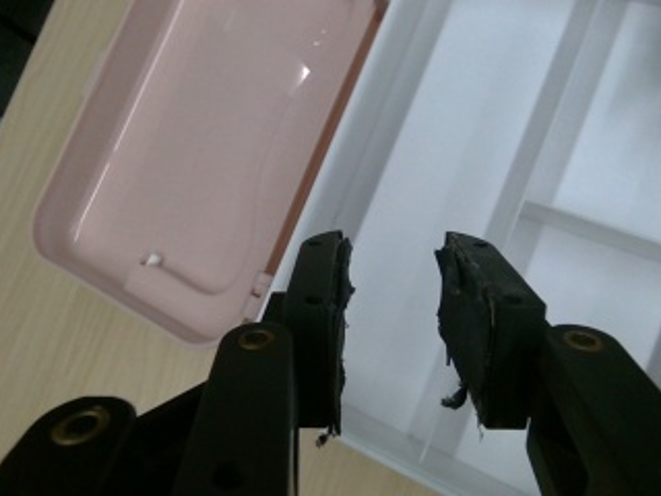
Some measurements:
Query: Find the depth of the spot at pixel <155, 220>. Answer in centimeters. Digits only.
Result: 25.8
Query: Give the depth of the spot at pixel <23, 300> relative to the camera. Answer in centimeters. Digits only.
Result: 38.7
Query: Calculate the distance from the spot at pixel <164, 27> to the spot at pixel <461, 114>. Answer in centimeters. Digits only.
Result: 19.2
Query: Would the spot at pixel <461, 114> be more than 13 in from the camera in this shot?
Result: No
